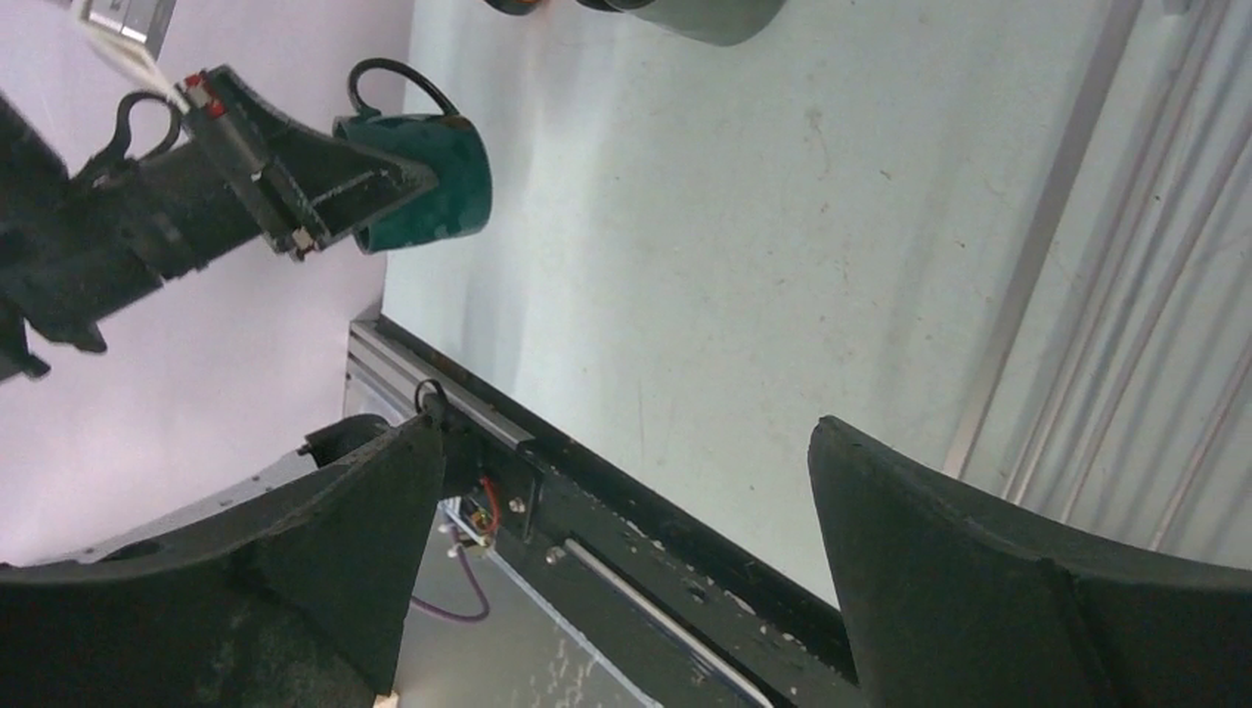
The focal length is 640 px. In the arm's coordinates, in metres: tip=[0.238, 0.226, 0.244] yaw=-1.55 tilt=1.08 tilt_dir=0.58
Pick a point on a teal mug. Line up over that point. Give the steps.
Teal mug: pixel (436, 140)
Going straight down, the gripper lands at: (958, 370)
Error right in the picture ≈ -0.278 m
Error up in the picture ≈ 0.142 m
Picture right, in the arm's axes = (cos(yaw), sin(yaw)) = (cos(-1.55), sin(-1.55)) = (0.021, -1.000)
Picture up, in the arm's axes = (-sin(yaw), cos(yaw)) = (1.000, 0.021)
Move = error right × picture right + error up × picture up = -0.278 × (0.021, -1.000) + 0.142 × (1.000, 0.021) = (0.136, 0.281) m
New position = tip + move = (0.238, 0.226) + (0.136, 0.281) = (0.374, 0.507) m
Distance to move = √(0.136² + 0.281²) = 0.312 m
Lined up before moving (within 0.02 m)? 0.312 ≥ 0.02, so no
